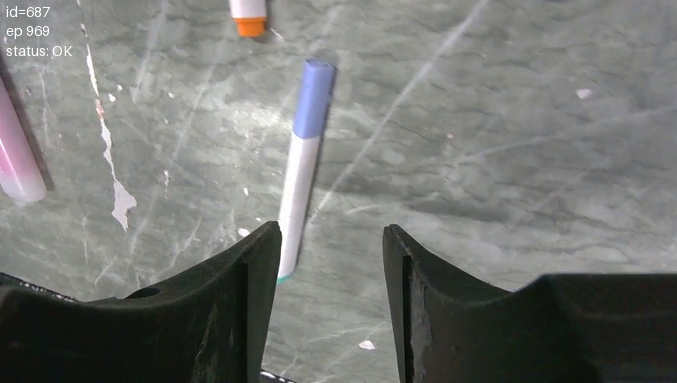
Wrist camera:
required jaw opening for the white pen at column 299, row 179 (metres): 0.014
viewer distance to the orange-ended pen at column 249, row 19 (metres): 0.129
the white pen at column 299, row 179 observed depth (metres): 0.167
